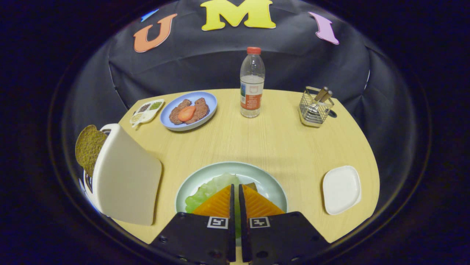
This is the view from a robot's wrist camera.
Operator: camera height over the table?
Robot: Roughly 246 millimetres
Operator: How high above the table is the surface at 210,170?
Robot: Roughly 16 millimetres
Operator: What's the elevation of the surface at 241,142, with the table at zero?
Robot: Roughly 0 millimetres
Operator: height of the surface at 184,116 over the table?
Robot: Roughly 26 millimetres
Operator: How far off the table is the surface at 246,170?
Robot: Roughly 20 millimetres
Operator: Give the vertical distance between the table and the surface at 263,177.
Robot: Roughly 21 millimetres
